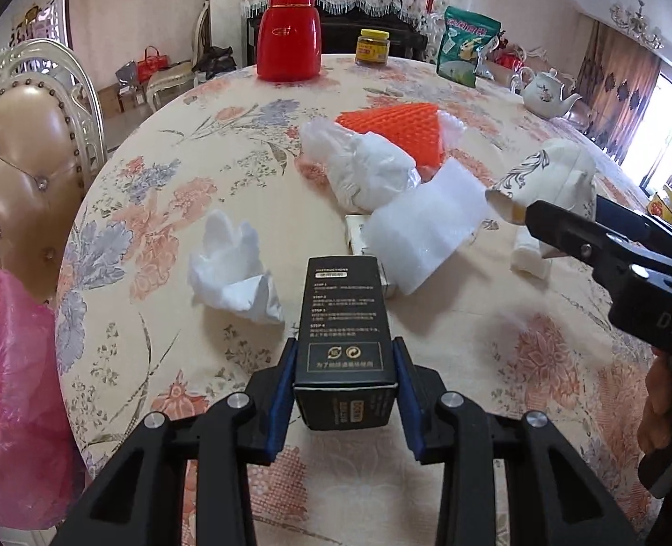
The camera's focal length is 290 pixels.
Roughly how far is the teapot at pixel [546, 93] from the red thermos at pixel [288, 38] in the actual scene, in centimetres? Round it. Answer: roughly 71 cm
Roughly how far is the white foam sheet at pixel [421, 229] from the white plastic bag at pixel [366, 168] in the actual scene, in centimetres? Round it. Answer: roughly 6 cm
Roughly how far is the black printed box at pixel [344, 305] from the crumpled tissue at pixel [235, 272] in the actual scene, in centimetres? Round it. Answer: roughly 6 cm
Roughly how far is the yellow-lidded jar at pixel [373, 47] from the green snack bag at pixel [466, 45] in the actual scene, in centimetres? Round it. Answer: roughly 26 cm
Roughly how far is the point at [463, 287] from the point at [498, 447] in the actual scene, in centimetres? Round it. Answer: roughly 16 cm
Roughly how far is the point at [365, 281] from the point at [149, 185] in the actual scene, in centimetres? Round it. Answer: roughly 27 cm
